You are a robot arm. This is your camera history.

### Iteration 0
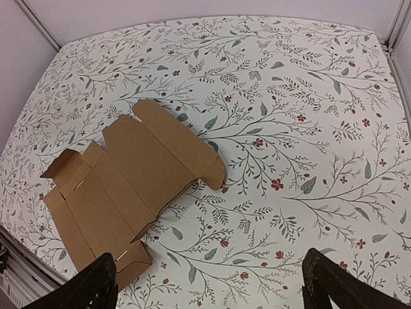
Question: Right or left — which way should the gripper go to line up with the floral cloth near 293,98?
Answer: right


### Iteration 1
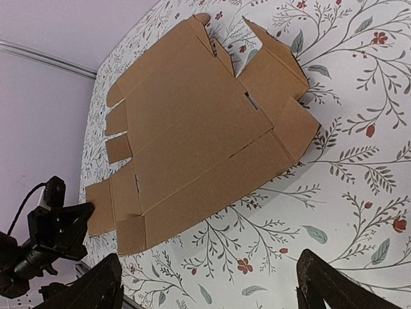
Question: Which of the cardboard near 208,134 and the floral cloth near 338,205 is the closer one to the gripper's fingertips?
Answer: the floral cloth

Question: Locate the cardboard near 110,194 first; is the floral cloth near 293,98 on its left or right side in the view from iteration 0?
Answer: right

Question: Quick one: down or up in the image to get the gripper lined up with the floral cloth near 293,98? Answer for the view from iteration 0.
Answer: up

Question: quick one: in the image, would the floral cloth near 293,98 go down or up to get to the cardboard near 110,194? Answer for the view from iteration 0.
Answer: down

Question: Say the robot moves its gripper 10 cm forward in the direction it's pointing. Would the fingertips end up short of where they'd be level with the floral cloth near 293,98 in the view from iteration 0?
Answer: yep

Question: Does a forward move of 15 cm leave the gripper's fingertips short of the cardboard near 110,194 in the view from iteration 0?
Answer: yep

